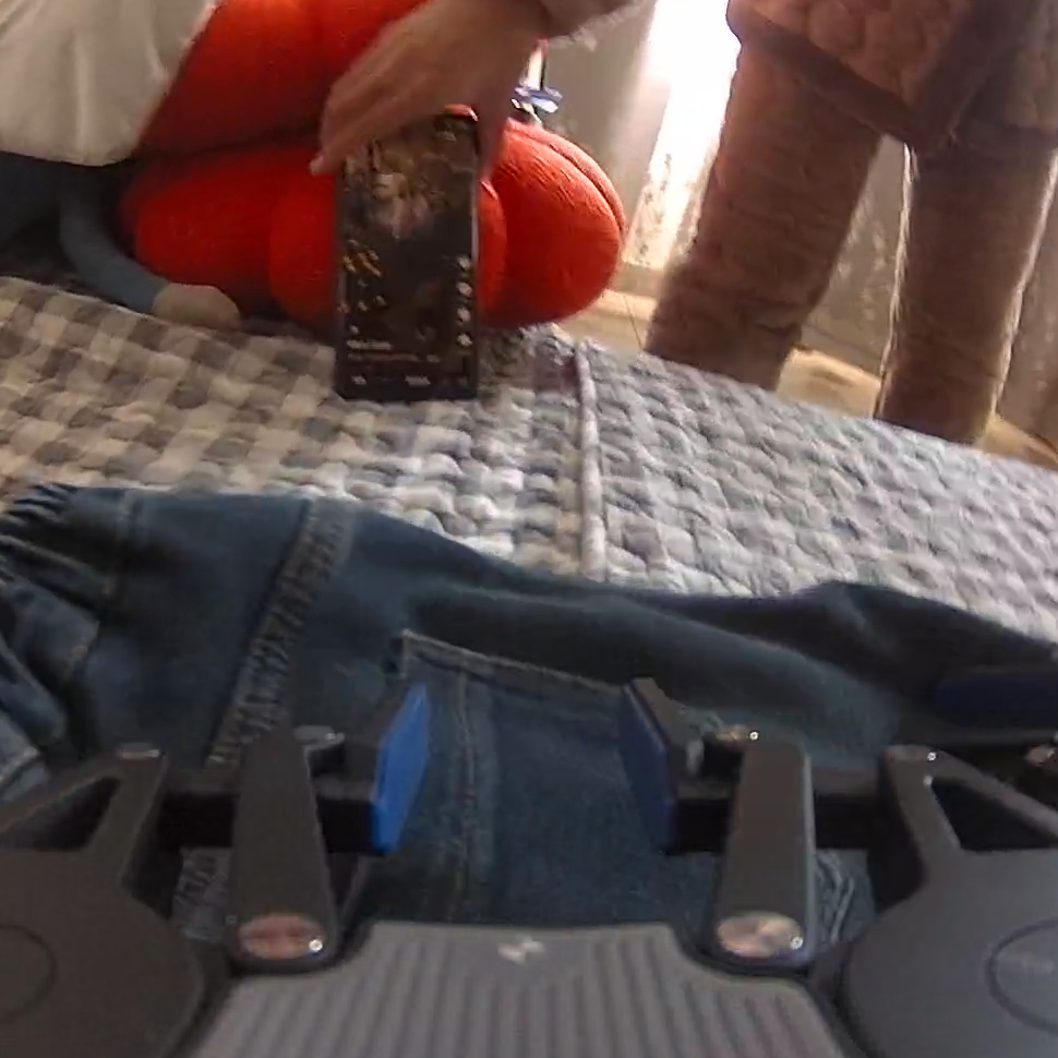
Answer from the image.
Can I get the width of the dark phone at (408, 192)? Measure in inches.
2.9 in

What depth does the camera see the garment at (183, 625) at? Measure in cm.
19.2 cm

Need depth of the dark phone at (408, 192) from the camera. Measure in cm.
41.2 cm

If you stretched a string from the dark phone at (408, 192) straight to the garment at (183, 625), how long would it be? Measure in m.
0.297 m

